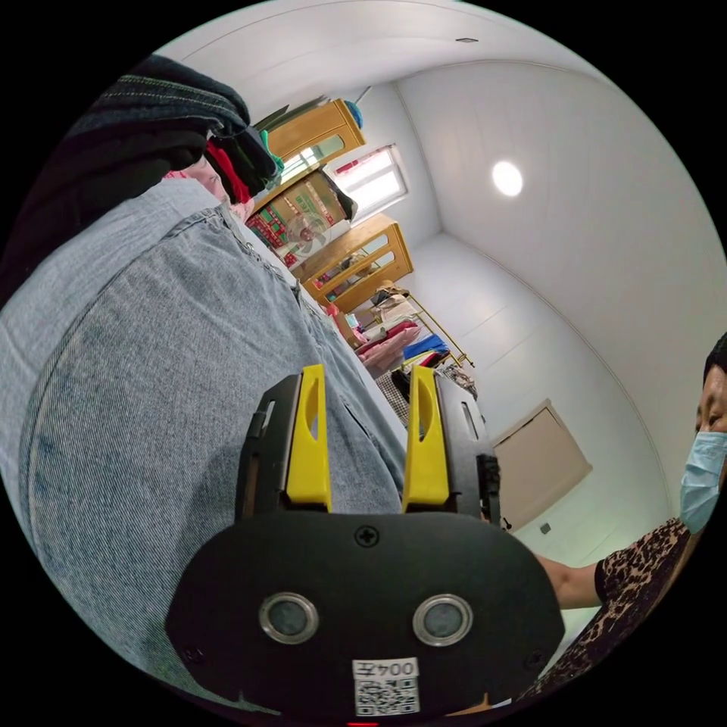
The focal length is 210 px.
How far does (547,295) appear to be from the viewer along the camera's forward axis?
7.686ft

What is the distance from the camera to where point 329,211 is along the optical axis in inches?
80.03

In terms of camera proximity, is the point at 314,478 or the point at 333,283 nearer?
the point at 314,478

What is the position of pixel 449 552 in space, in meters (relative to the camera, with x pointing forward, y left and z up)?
(0.041, -0.021, -0.047)

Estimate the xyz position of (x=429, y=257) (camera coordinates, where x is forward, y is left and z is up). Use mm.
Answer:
(3481, -1125, 2055)

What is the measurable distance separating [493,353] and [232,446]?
2863 millimetres

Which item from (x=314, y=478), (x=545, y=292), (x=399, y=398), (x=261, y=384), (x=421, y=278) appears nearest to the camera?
(x=314, y=478)

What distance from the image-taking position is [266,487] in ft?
0.203

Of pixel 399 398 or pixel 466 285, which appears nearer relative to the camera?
pixel 399 398

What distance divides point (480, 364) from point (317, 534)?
279.8cm

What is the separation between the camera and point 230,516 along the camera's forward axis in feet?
0.394

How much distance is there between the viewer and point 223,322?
0.773 feet

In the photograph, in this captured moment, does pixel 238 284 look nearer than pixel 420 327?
Yes

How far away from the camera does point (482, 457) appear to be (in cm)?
7.1

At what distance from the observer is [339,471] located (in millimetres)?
273

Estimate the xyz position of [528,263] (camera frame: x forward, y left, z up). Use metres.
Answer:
(2.314, -2.307, 1.534)

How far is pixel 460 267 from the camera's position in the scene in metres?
3.144

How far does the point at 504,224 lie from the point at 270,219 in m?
3.034

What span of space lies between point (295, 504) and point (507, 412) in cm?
266.3

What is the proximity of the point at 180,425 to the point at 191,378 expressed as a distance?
0.051 m

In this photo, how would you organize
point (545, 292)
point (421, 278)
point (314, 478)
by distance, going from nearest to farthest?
point (314, 478)
point (545, 292)
point (421, 278)

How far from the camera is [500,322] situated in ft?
8.324

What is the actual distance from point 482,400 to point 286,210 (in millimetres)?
3091
